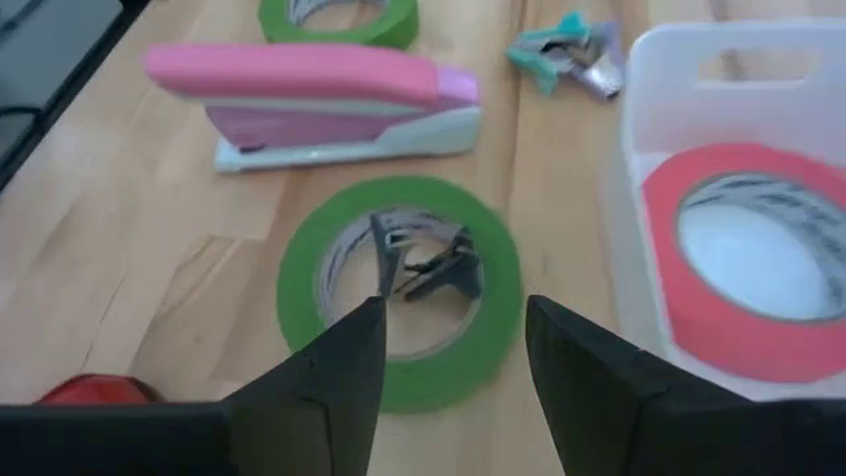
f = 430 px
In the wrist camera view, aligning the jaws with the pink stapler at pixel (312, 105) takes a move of 7 cm to the left and 4 cm up.
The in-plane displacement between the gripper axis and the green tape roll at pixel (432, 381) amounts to 1 cm to the left and 6 cm down.
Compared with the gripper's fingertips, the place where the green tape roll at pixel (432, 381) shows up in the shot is lower.
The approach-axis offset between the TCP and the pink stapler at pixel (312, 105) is 15 cm.
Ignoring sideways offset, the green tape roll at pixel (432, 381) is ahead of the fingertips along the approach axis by 5 cm.
